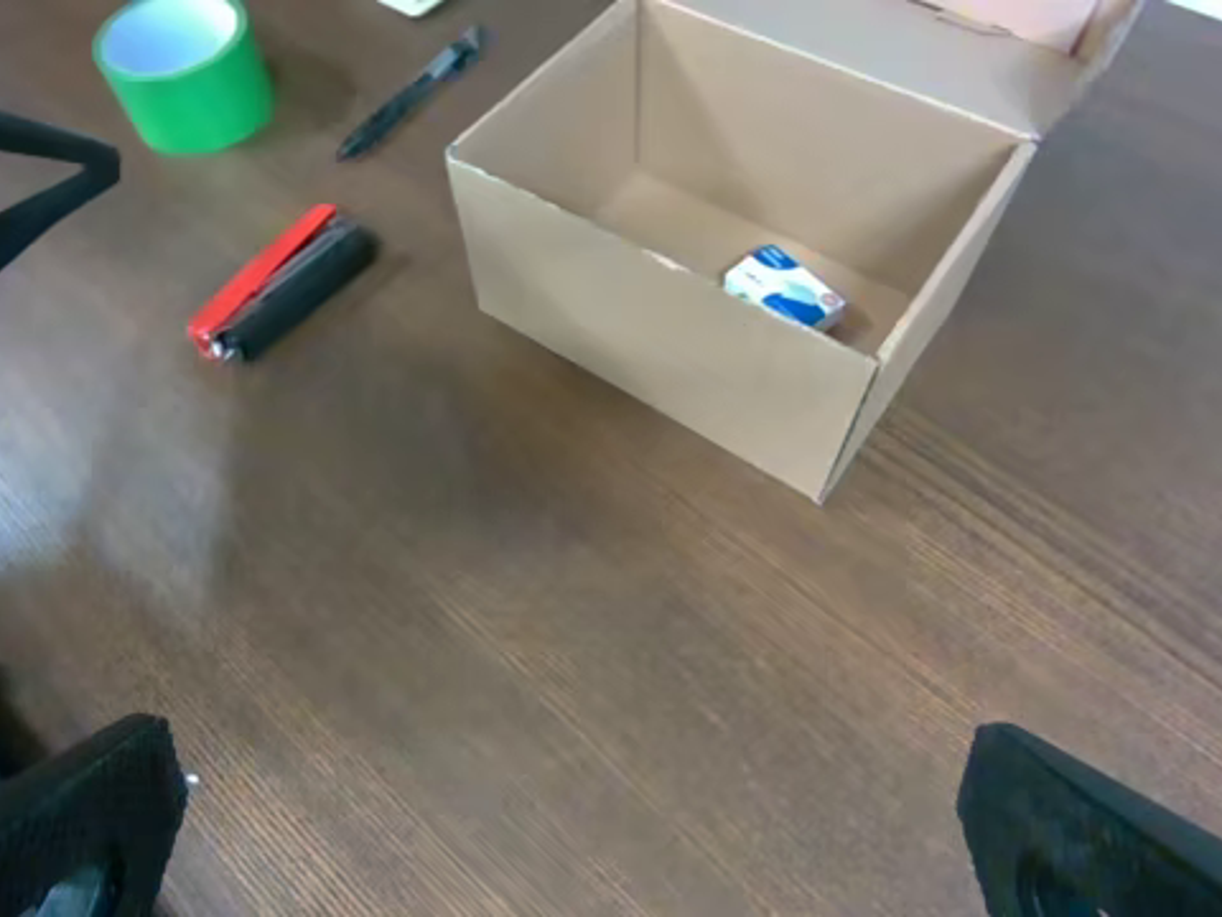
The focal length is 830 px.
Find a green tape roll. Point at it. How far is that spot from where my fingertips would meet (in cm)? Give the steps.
Where the fingertips would meet: pixel (571, 759), depth ≈ 9.5 cm
Green tape roll: pixel (148, 47), depth ≈ 51.0 cm
Forward = object depth - fingertip depth = 51.0 - 9.5 = 41.5 cm
Right of the fingertips ≈ -26.4 cm
Down from the fingertips ≈ -28.9 cm
Straight-line distance = √(forward² + right² + down²) = √(41.5² + (-26.4)² + (-28.9)²) = 57.0 cm
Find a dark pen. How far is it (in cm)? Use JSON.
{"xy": [454, 62], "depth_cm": 52.3}
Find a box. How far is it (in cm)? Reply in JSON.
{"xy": [810, 126], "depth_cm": 37.6}
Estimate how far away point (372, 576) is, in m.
0.348
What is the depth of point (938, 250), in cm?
38.4
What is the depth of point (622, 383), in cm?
38.3
